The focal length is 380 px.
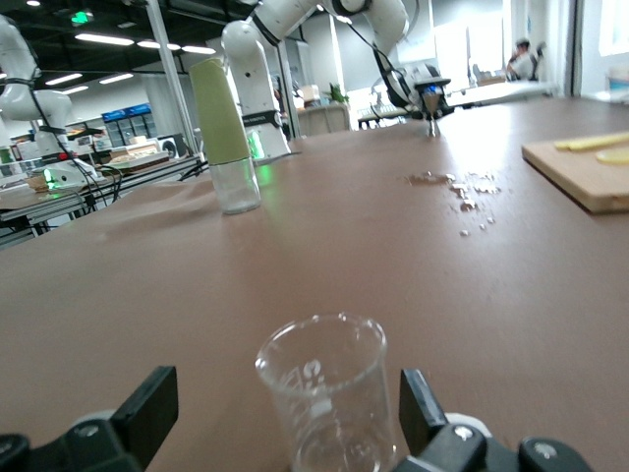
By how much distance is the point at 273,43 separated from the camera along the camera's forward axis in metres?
1.081

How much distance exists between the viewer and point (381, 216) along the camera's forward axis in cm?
47.3

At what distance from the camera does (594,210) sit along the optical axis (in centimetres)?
36.3

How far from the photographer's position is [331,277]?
33.5cm

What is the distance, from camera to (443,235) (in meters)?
0.378

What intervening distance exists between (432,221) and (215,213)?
37.3cm

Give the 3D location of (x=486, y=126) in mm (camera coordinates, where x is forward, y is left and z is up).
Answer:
(1101, -494, 324)

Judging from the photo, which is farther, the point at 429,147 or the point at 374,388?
the point at 429,147

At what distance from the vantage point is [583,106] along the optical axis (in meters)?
1.120

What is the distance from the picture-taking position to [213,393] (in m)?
0.217

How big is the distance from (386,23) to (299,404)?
3.682 feet

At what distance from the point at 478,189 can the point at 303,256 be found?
0.893ft

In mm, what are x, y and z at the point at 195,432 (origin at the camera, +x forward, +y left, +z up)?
(192, 62, -99)

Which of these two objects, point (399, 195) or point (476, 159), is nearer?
point (399, 195)

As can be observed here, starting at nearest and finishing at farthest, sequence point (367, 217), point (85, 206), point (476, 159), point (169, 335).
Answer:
point (169, 335)
point (367, 217)
point (476, 159)
point (85, 206)

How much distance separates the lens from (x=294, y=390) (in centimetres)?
16.2

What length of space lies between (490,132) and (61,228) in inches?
40.11

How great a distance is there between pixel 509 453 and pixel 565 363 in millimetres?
123

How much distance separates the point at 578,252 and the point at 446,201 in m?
0.202

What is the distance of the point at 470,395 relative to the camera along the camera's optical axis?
182 mm

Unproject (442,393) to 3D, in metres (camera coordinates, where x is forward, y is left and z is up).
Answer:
(0.187, -0.062, -0.077)

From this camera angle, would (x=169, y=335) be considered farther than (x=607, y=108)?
No

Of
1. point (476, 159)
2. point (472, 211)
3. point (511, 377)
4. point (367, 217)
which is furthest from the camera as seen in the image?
point (476, 159)
